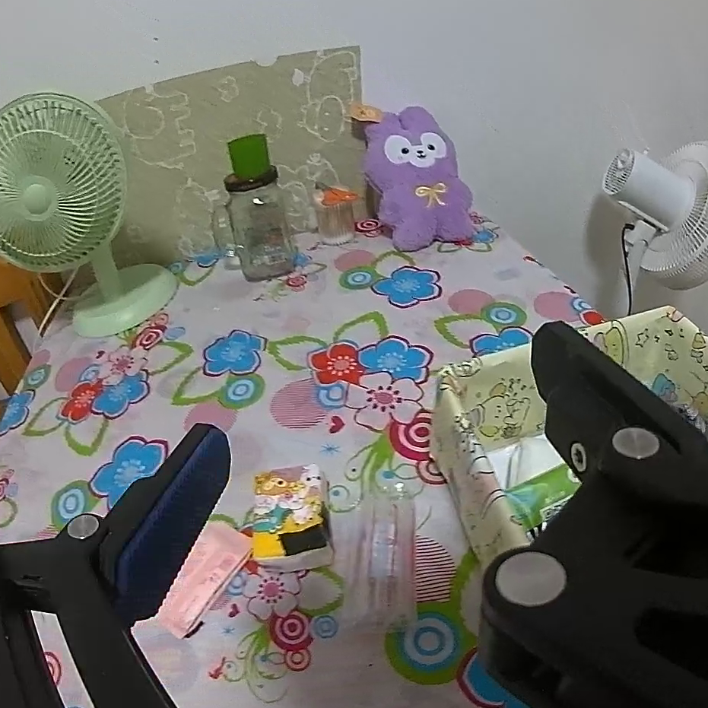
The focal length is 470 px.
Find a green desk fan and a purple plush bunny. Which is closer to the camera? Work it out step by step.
Green desk fan: at (49, 166), depth ≈ 36.1 cm
Purple plush bunny: at (412, 156), depth ≈ 63.6 cm
Compare the depths: 36.1 < 63.6
Answer: green desk fan
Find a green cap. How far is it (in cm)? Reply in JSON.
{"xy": [247, 153], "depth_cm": 53.2}
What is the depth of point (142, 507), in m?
0.075
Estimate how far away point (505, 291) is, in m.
0.543
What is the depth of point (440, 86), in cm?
69.8
